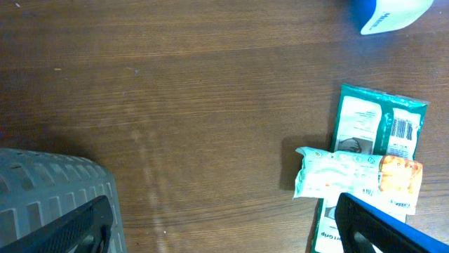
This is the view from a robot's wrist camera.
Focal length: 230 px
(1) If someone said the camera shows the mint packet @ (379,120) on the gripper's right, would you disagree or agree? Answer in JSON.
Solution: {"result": "agree"}
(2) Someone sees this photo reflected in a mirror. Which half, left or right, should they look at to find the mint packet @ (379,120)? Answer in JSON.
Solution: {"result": "left"}
